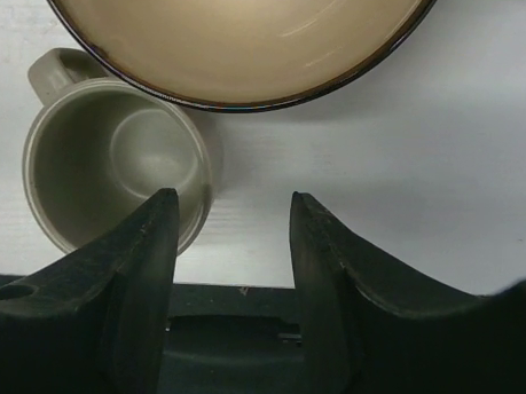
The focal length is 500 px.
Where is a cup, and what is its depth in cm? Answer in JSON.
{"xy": [116, 147], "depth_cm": 21.0}
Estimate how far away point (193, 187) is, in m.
0.20
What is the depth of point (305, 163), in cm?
21.1
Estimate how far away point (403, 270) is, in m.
0.09
